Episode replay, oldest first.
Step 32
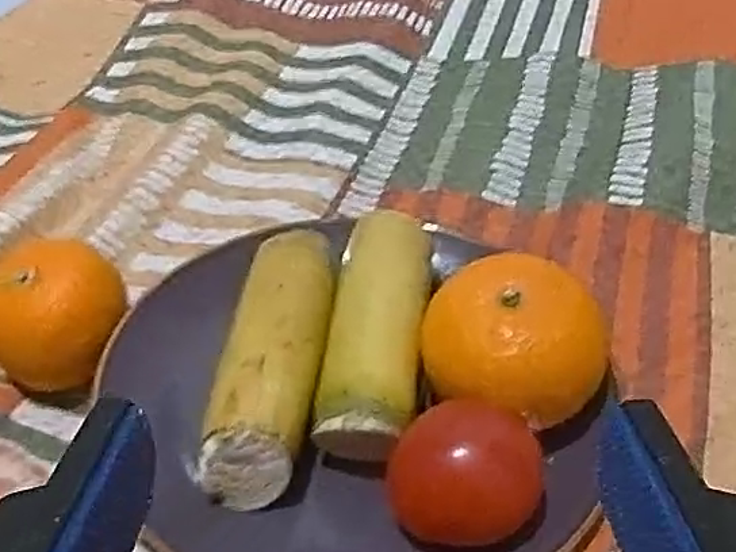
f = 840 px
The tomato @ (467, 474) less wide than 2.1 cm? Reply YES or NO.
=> NO
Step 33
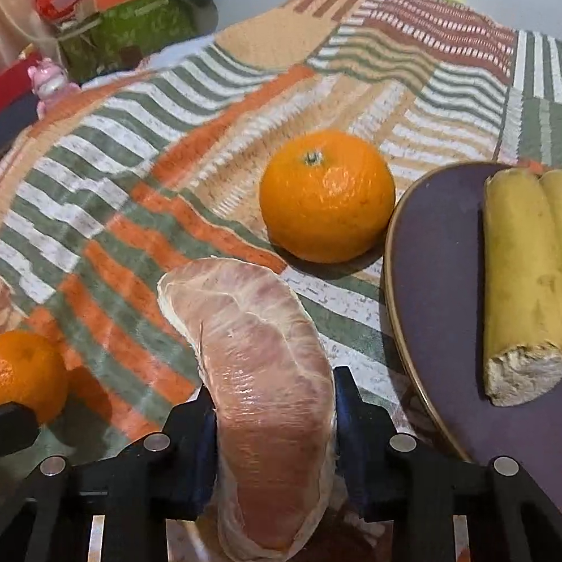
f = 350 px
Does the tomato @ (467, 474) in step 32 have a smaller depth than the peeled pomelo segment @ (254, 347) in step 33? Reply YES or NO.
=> NO
